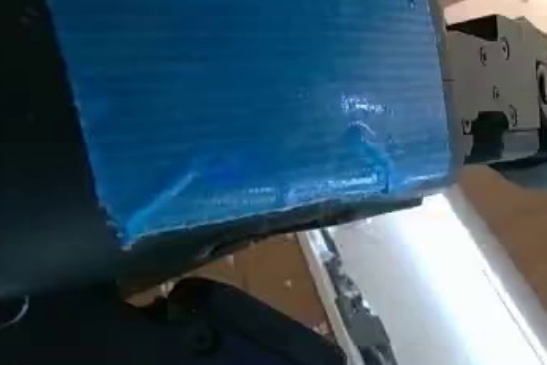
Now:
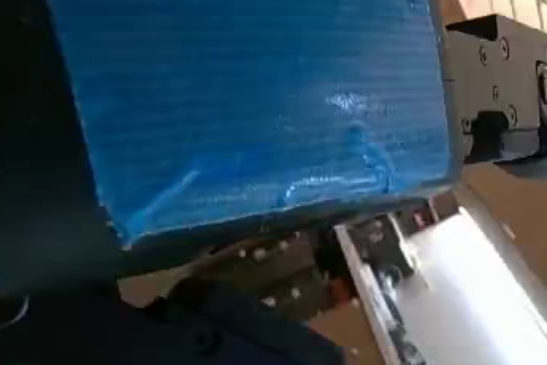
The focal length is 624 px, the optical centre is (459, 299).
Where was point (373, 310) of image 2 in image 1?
[308, 242]
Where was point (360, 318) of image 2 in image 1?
[295, 251]
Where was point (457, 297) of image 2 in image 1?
[395, 230]
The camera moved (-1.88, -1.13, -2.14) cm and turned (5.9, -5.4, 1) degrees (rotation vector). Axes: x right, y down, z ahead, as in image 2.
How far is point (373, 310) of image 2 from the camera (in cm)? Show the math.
In image 1: (308, 242)
Lens distortion: small
With the camera's turn undone = (308, 242) rotated by (-5.9, 5.4, -1) degrees = (369, 309)
Disparity in x = 369 − 373 = -4 px, too small to triangulate
Depth by eye ≈ 269.6 cm
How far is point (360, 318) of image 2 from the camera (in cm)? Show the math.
In image 1: (295, 251)
Lens distortion: small
With the camera's turn undone = (295, 251) rotated by (-5.9, 5.4, -1) degrees = (357, 318)
Disparity in x = 357 − 360 = -3 px, too small to triangulate
Depth by eye ≈ 266.5 cm
